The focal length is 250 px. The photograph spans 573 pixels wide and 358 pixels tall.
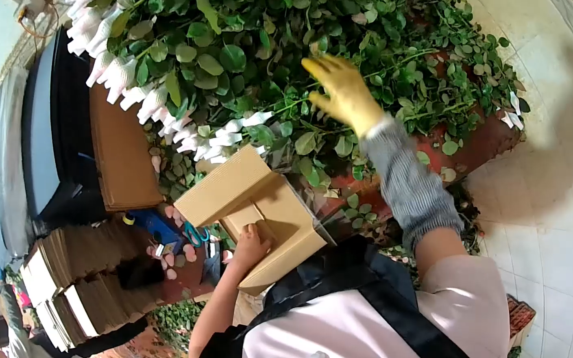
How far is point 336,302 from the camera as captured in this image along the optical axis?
10.38 inches

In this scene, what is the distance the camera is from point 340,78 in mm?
415

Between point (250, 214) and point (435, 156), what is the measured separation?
1.848 feet

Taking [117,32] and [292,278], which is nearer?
[117,32]

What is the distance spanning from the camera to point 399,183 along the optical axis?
0.396m

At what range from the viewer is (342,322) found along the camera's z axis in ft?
0.776

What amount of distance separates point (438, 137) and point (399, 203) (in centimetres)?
37.4

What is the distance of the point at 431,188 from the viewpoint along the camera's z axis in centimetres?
36.7

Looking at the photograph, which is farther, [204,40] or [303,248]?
[303,248]

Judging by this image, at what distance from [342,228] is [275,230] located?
182 millimetres

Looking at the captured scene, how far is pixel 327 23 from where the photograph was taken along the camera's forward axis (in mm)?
471

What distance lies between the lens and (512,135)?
611mm

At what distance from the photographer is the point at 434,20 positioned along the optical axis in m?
0.630

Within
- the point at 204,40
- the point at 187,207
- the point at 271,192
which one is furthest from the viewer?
the point at 271,192

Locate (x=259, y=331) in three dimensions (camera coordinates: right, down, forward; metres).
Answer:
(-0.037, 0.191, 0.271)

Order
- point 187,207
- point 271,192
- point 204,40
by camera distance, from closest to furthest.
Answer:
point 204,40 → point 187,207 → point 271,192

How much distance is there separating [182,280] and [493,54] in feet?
4.322

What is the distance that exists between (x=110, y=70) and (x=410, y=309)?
0.553 meters

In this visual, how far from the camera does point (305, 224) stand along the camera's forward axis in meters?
0.643

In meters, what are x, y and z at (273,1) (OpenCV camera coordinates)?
(-0.031, -0.344, 0.396)

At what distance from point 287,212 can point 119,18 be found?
22.83 inches

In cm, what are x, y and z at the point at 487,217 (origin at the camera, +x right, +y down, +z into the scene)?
(116.9, 23.8, 110.6)

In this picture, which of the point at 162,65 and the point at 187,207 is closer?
the point at 162,65
